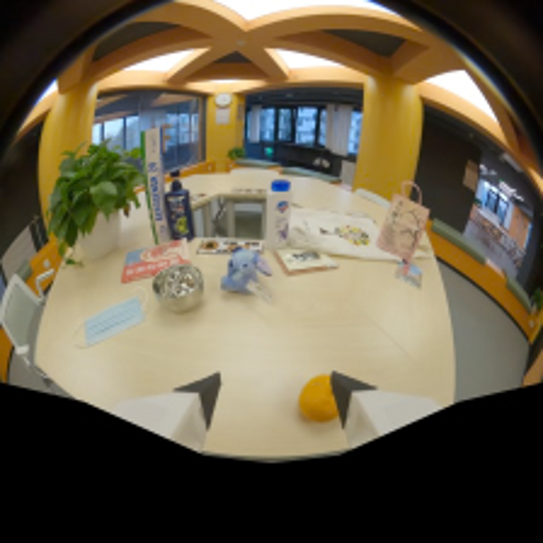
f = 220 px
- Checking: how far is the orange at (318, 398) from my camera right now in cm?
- 24.3 centimeters
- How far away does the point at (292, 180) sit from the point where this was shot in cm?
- 146.6 centimeters
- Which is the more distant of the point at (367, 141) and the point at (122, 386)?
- The point at (367, 141)
